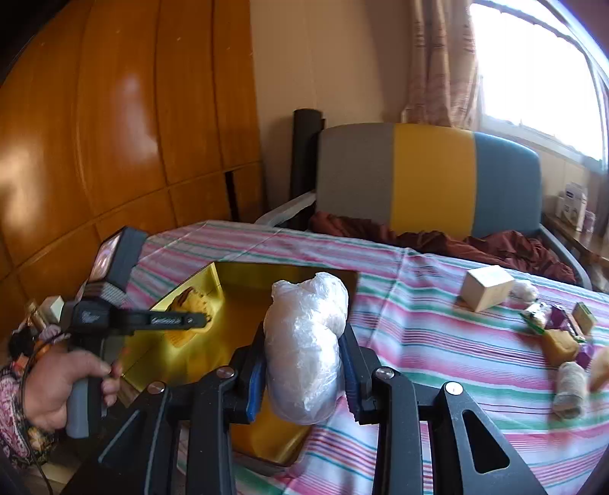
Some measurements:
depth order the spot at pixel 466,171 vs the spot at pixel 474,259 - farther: The spot at pixel 466,171
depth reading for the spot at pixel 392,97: 93.5cm
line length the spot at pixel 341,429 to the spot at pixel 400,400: 15.9cm
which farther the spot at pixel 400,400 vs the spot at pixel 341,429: The spot at pixel 341,429
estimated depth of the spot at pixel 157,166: 79.6cm
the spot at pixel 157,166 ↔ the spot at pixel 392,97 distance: 120.4cm
